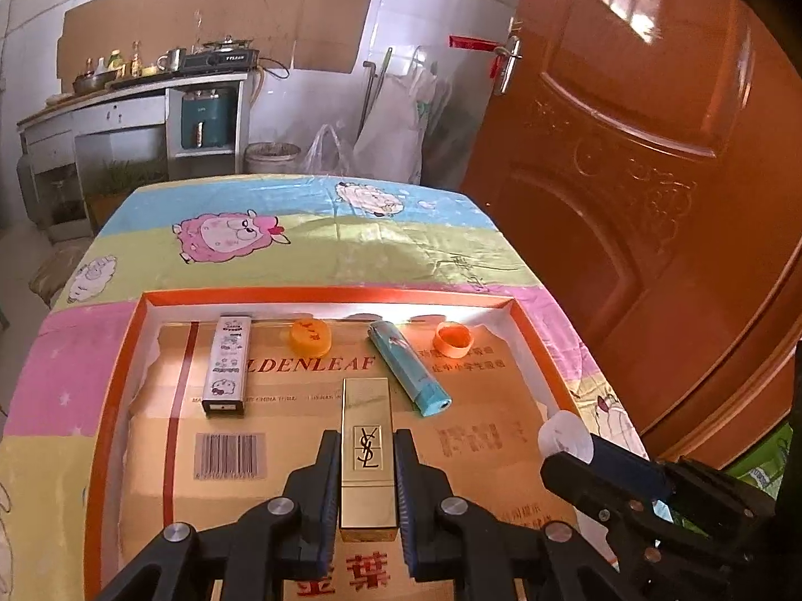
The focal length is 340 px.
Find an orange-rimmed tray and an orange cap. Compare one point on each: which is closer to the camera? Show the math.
Orange-rimmed tray: pixel (124, 366), depth ~ 17.2 cm
Orange cap: pixel (311, 337), depth ~ 23.1 cm
Depths: 17.2 < 23.1
Closer: orange-rimmed tray
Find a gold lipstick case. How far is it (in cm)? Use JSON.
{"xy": [366, 453], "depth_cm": 11.0}
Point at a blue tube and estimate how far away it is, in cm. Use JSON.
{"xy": [409, 367], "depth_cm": 22.6}
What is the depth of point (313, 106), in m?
1.461
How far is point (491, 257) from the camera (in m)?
0.388
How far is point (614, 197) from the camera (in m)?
0.450
